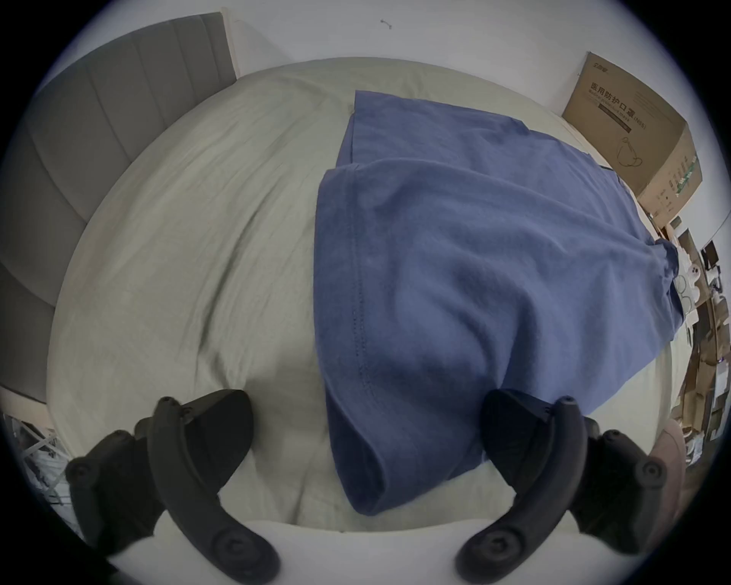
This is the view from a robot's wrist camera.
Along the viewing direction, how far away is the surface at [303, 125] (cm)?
16.2 cm
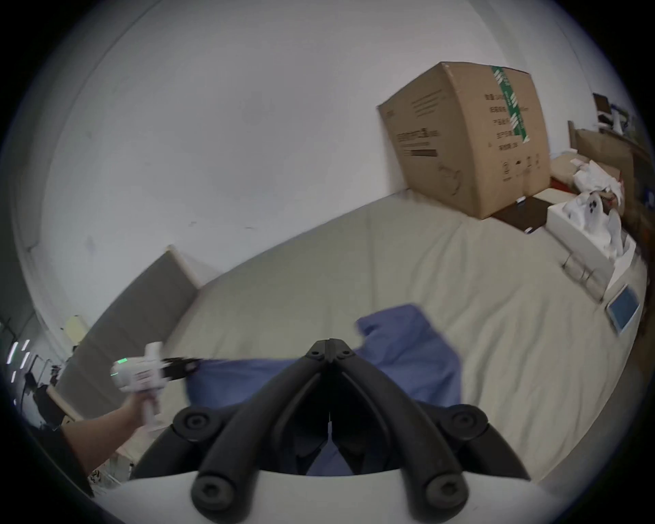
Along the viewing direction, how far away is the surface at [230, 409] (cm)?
5.1 cm
